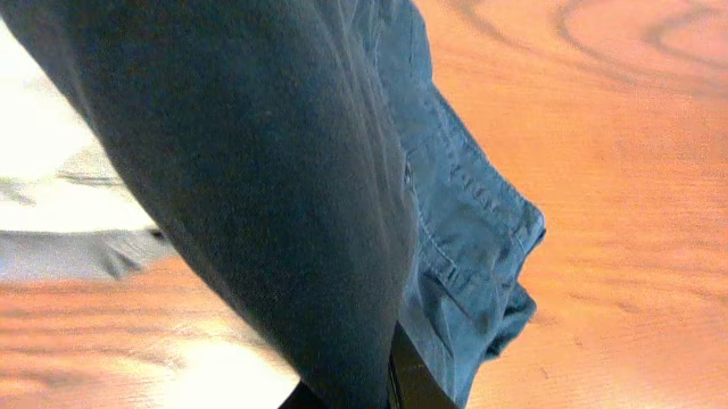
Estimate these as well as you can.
Comparing how far the spot at pixel <708, 66> and the spot at pixel <1, 242> are from the camera, the nearer is the spot at pixel <1, 242>.
Seen from the camera, the spot at pixel <582, 353> lies at a depth of 29.0 cm.
The range from the camera to the spot at pixel <105, 387> is 20.3 cm.
